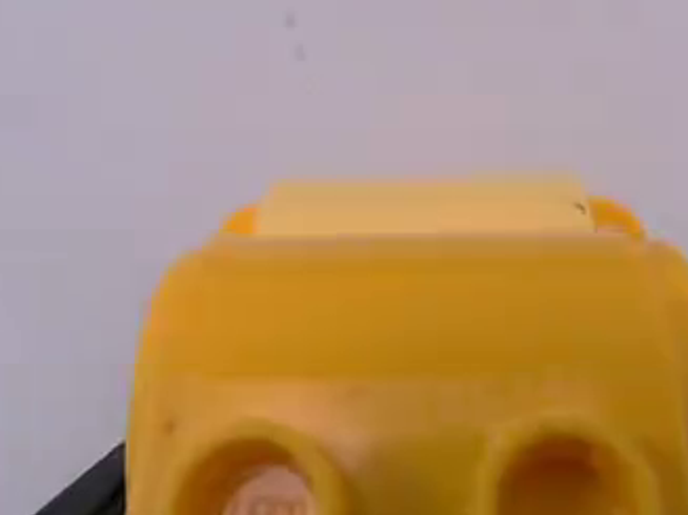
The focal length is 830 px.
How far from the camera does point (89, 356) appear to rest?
0.115 m

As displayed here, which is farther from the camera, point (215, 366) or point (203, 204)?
point (203, 204)

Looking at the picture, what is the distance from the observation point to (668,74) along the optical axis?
11.8 centimetres

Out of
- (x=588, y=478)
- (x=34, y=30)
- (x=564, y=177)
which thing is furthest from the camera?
(x=34, y=30)

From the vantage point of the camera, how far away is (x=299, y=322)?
0.067 metres

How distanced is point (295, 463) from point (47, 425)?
61 mm

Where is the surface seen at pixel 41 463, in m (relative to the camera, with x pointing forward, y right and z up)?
(0.111, -0.038, -0.026)

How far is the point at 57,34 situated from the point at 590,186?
0.087 m

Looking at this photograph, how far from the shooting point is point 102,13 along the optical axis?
0.444 ft

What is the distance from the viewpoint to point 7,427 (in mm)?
114

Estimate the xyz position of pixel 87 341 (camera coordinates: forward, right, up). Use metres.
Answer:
(0.116, -0.034, -0.011)

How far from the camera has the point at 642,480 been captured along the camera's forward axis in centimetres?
6.0

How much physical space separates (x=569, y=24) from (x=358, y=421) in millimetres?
84

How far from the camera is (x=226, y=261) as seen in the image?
0.234ft

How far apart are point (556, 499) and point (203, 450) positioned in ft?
0.087

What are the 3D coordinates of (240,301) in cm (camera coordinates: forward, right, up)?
(6.9, -0.8, -0.3)

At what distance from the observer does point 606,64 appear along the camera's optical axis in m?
0.120

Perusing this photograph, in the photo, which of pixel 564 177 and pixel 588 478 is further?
pixel 564 177

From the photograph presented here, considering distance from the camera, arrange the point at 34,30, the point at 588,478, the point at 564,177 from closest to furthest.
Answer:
the point at 588,478 < the point at 564,177 < the point at 34,30

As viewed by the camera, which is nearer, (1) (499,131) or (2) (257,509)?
(2) (257,509)

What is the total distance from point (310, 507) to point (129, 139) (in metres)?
0.078

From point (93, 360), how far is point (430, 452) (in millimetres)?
65

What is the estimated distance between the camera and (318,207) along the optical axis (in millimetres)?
86
